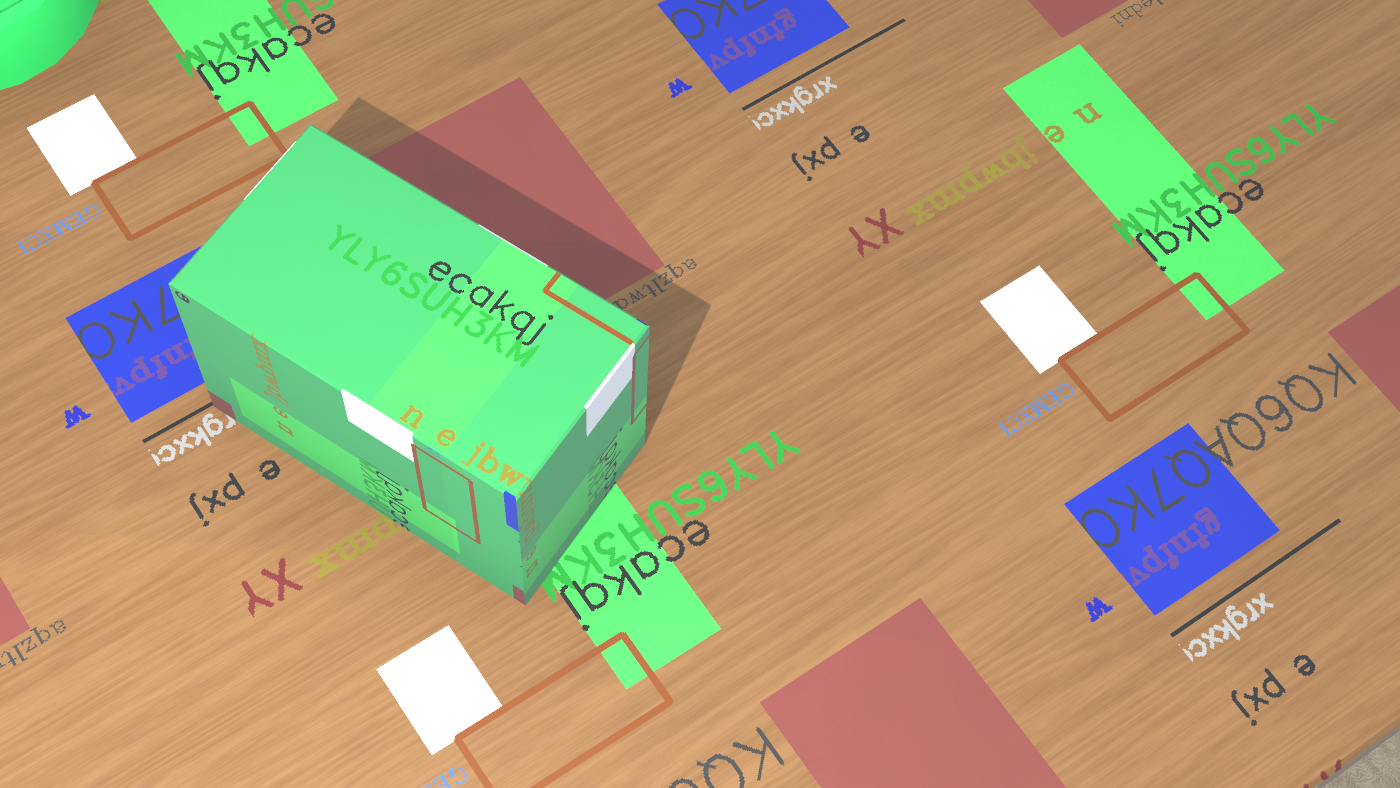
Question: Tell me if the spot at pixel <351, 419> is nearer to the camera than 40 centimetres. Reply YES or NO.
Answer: NO

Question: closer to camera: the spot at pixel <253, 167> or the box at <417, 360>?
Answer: The box at <417, 360>

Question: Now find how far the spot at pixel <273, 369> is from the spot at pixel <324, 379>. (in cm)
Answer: 2.5 centimetres

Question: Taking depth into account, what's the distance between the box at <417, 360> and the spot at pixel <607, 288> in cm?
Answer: 11.7 centimetres

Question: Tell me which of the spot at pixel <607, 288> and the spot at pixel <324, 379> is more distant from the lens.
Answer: The spot at pixel <607, 288>

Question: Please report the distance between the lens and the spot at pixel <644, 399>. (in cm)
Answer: 63.6 centimetres

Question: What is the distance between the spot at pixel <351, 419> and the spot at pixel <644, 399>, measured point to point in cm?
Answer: 9.0 centimetres

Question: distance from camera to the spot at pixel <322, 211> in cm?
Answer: 60.8 centimetres

